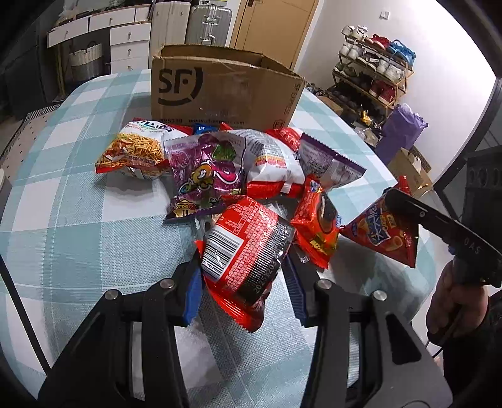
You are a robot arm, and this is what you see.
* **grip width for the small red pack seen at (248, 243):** 40 mm
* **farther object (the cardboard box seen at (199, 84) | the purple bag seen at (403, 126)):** The purple bag
